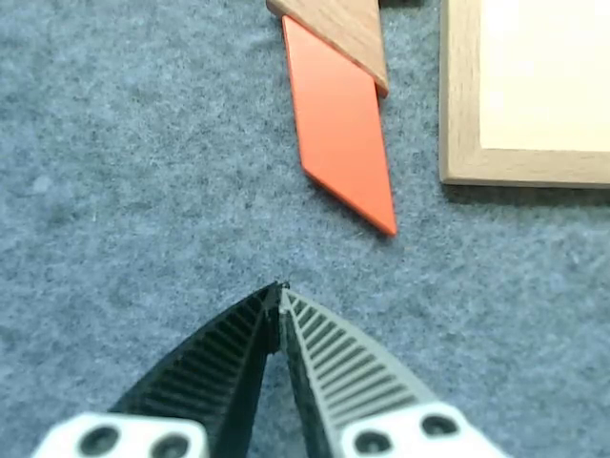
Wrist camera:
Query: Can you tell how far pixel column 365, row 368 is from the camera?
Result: About 0.092 metres.
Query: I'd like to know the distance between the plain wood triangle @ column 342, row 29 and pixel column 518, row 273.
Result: About 0.092 metres.
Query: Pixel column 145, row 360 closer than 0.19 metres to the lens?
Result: Yes.
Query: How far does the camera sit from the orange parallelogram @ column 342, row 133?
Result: About 0.128 metres.
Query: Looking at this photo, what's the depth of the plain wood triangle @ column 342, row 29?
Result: About 0.130 metres.
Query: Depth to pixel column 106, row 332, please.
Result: About 0.134 metres.
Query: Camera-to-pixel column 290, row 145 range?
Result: About 0.137 metres.
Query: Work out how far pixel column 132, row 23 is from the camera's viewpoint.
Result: About 0.140 metres.
